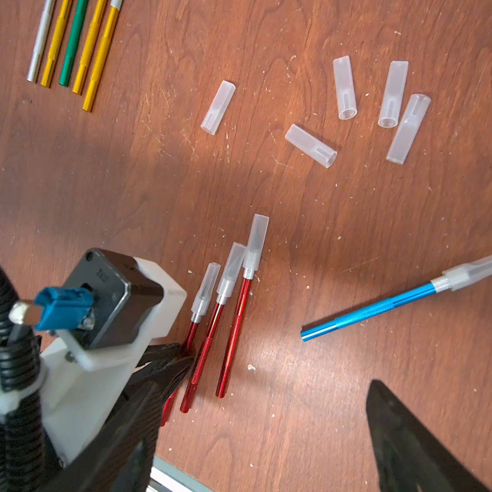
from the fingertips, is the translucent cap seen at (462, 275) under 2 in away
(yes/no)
no
